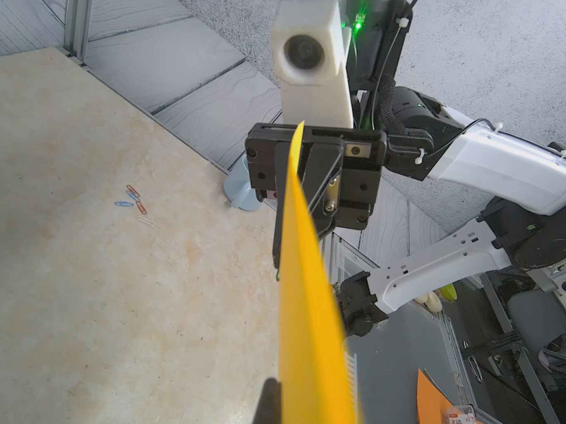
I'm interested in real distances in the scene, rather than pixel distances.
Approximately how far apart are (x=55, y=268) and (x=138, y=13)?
21.27 inches

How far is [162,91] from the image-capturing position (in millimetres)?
679

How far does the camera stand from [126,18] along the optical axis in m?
0.621

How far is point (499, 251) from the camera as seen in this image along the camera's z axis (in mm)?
381

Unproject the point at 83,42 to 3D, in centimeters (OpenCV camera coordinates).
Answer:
(-45.3, -35.9, 63.9)

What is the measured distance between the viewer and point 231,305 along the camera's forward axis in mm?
471

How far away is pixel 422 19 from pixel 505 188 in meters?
0.383

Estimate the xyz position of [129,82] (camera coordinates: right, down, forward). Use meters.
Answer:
(-0.374, -0.291, 0.680)

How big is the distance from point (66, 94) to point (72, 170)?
7.30 inches

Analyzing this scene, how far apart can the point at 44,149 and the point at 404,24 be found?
1.709 ft

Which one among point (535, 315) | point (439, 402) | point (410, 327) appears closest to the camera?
point (439, 402)

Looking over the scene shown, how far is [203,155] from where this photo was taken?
2.273 ft

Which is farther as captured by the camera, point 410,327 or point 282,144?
point 410,327

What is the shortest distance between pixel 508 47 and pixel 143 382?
796 mm

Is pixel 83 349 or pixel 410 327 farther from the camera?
pixel 410 327

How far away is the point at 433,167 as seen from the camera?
11.63 inches

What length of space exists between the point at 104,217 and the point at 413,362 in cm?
75.4

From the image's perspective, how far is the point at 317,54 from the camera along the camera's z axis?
143 mm

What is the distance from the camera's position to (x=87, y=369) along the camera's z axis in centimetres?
30.3

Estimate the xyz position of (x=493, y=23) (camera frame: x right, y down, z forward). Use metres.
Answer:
(0.378, -0.317, 0.533)

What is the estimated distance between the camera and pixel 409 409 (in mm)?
579

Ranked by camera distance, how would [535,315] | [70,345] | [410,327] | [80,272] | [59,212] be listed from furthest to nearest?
1. [535,315]
2. [410,327]
3. [59,212]
4. [80,272]
5. [70,345]

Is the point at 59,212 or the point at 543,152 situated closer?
the point at 543,152
